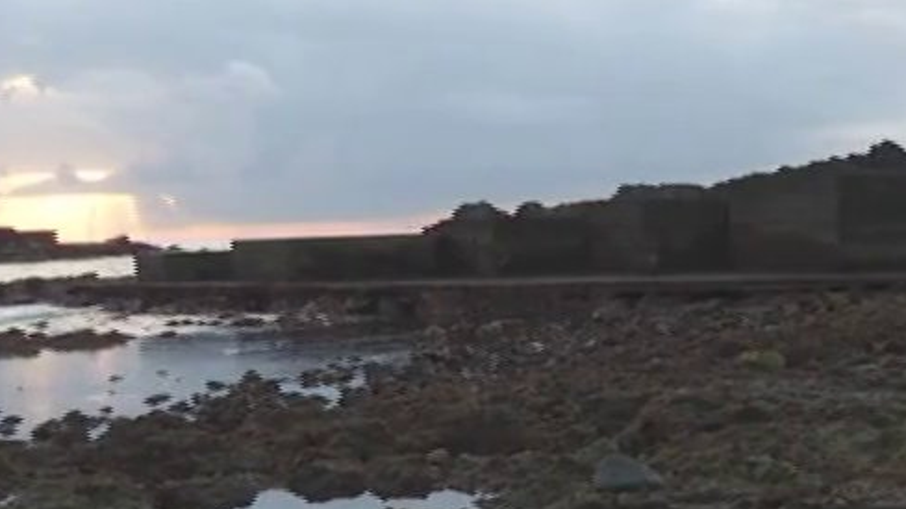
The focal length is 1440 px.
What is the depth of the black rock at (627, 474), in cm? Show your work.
Endpoints: (592, 476), (661, 477)
Actual span ~ 33.5 cm
Span in pixels = sqrt((661 - 592)**2 + (477 - 476)**2) = 69 px
Distance from the camera = focal length * actual span / span in pixels = 1440 * 33.5 / 69 = 699.1 cm
